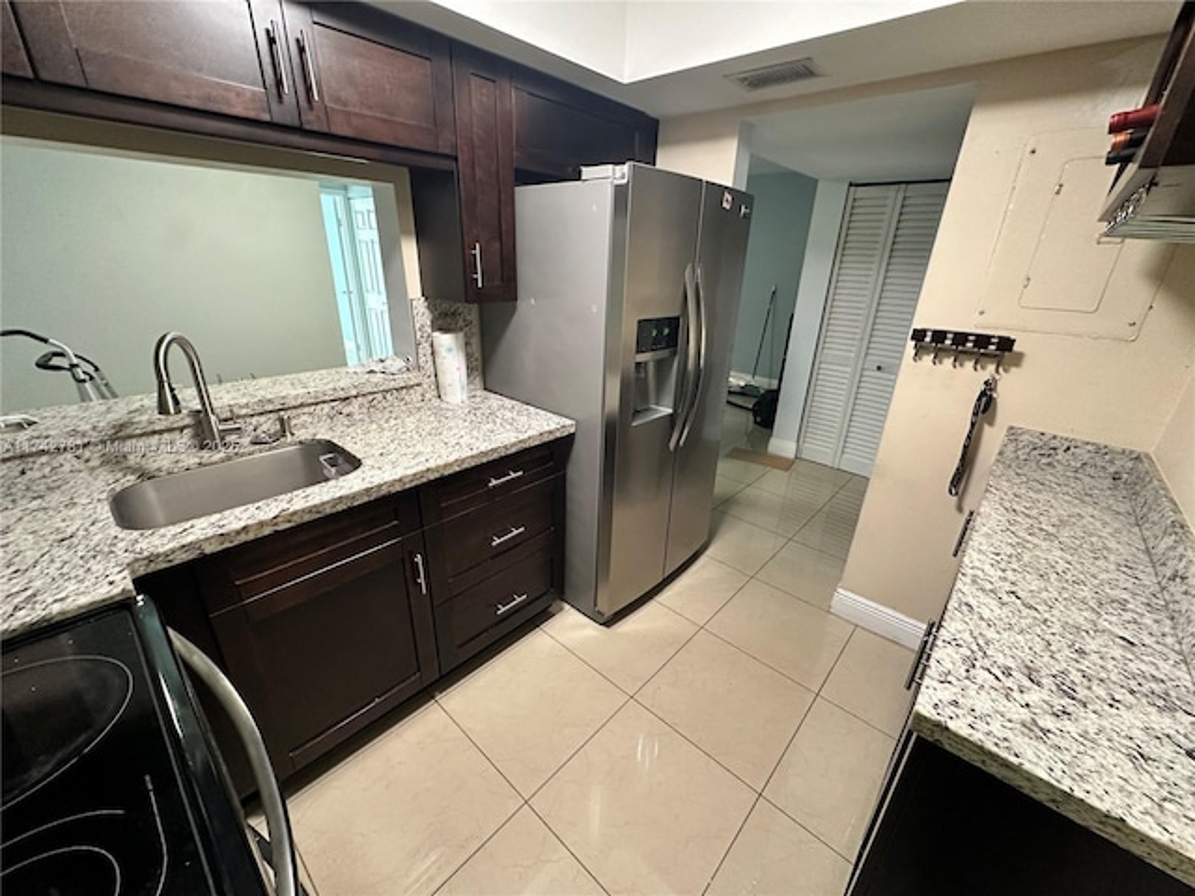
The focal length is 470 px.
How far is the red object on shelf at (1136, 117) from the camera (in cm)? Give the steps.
Opposite edges: (1108, 122), (1157, 115)
True size ≈ 7.8 cm
Size in the image = sqrt((1157 - 1108)^2 + (122 - 115)^2) = 49 px
Distance = focal length * true size / size in the image = 470 * 7.8 / 49 = 74.8 cm
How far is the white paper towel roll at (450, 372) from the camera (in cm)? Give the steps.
Opposite edges: (447, 330), (454, 404)
True size ≈ 31.6 cm
Size in the image = sqrt((454 - 447)^2 + (404 - 330)^2) = 74 px
Distance = focal length * true size / size in the image = 470 * 31.6 / 74 = 200.7 cm
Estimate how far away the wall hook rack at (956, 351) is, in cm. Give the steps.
Opposite edges: (909, 340), (1015, 352)
True size ≈ 38.2 cm
Size in the image = sqrt((1015 - 909)^2 + (352 - 340)^2) = 107 px
Distance = focal length * true size / size in the image = 470 * 38.2 / 107 = 167.8 cm
